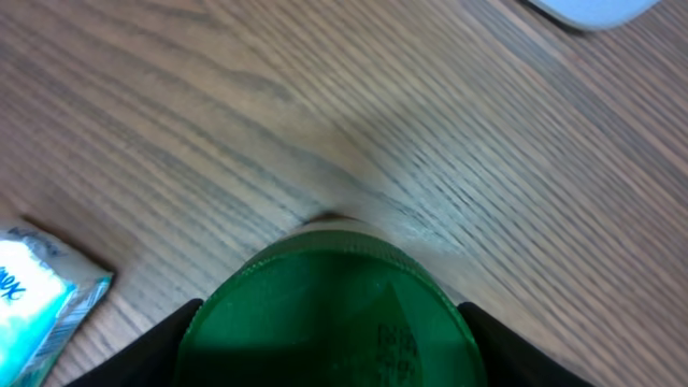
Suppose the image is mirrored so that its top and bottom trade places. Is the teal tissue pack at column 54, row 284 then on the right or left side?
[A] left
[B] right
A
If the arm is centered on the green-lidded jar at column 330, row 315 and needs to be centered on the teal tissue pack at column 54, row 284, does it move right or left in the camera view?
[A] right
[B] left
B
